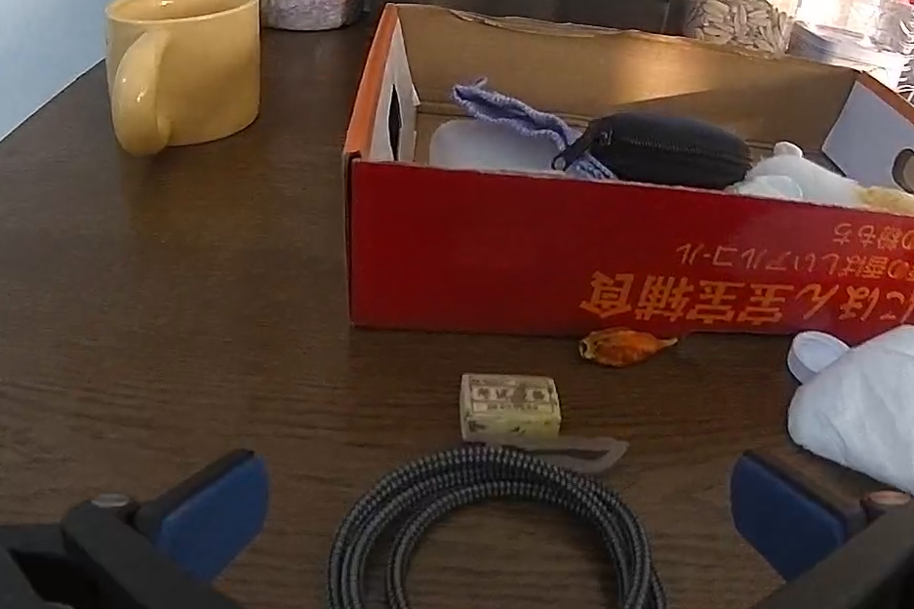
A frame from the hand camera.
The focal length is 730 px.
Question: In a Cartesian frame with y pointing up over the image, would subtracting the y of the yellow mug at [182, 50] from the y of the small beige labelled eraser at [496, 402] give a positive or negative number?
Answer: negative

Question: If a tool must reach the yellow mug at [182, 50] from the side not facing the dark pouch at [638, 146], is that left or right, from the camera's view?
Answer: left

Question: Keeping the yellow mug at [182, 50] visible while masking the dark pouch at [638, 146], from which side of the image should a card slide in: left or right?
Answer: right

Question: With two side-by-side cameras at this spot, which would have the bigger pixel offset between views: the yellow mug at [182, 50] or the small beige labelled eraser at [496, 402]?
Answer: the small beige labelled eraser

